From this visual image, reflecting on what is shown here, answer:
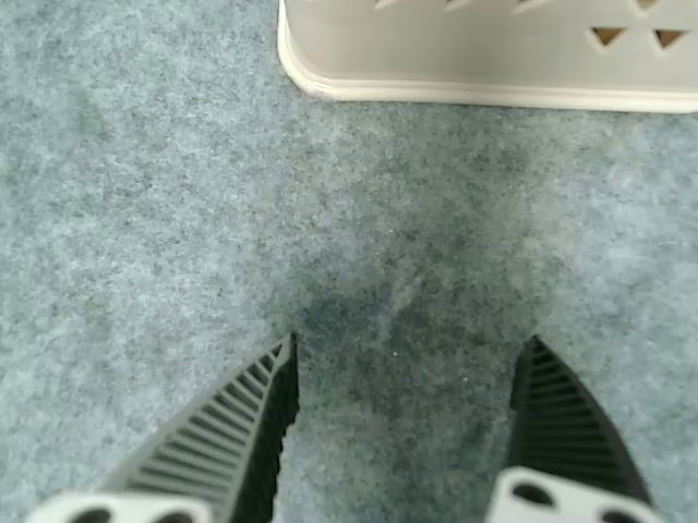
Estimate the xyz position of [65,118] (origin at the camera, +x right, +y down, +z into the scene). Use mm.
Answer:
(-72, -37, 131)

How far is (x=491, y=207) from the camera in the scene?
0.13m

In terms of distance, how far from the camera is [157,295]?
13.0cm

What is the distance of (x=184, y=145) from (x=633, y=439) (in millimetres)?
141

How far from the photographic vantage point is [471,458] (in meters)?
0.13

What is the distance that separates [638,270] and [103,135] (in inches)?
5.76

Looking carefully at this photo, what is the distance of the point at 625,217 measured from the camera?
13.5 centimetres

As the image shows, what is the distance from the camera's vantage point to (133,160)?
0.433ft

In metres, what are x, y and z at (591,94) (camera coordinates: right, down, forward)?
(0.068, -0.044, 0.134)

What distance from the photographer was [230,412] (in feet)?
0.31

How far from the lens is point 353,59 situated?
0.405ft

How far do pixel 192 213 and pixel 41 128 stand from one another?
0.148 ft

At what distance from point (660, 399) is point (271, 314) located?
0.342 feet

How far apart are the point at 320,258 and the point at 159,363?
0.163ft

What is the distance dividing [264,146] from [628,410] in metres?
0.12

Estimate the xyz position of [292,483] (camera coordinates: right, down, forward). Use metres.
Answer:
(-0.012, 0.058, 0.129)

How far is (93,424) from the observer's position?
12.9cm

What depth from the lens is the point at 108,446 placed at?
0.13 meters
